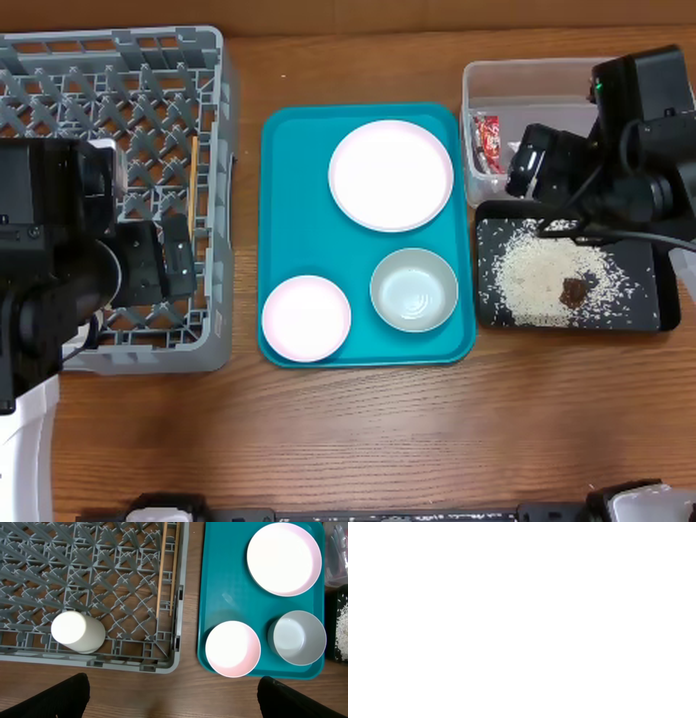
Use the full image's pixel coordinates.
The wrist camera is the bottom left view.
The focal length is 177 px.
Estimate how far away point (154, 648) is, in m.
0.406
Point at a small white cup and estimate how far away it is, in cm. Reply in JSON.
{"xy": [76, 631], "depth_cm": 28.8}
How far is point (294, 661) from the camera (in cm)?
39.8
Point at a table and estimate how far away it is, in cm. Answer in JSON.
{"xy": [190, 685], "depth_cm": 41.4}
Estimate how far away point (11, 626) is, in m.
0.357
